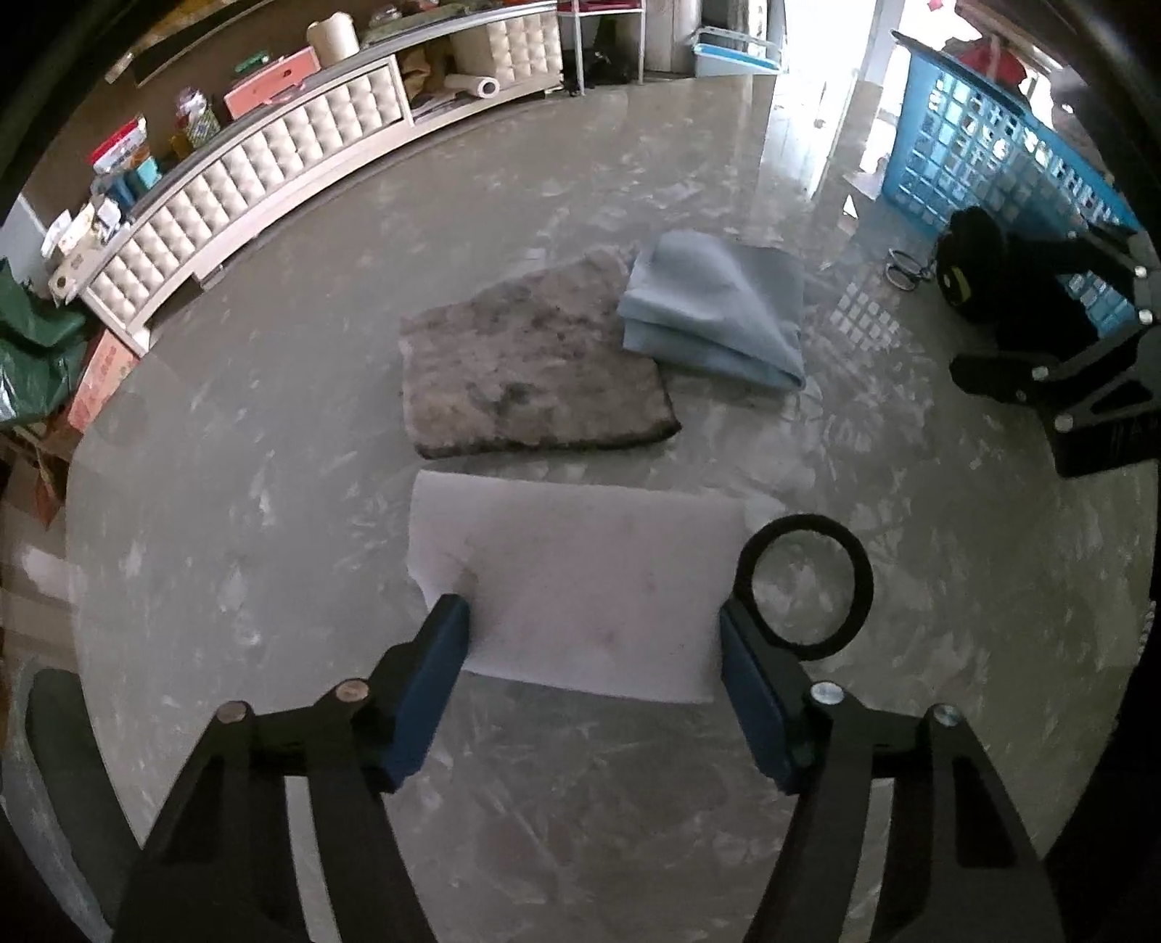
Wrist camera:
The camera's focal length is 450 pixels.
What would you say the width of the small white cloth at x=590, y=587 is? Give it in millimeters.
59 millimetres.

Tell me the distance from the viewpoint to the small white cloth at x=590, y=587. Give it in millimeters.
120 millimetres.

